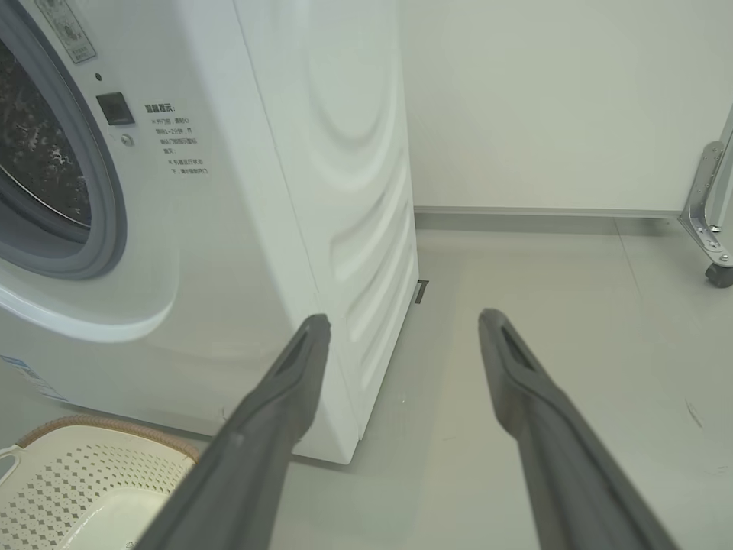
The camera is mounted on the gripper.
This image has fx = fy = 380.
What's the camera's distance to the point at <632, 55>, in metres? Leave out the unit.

0.651

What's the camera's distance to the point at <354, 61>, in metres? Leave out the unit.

0.401

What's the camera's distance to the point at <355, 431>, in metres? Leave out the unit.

0.515

